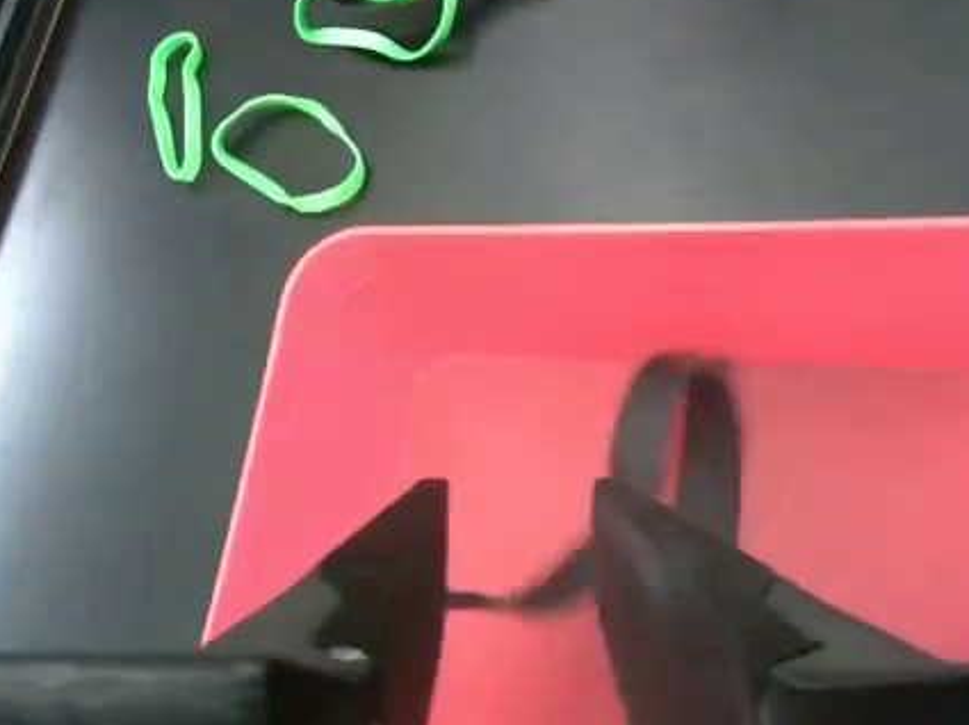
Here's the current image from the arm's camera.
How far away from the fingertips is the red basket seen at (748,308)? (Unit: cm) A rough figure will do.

10 centimetres

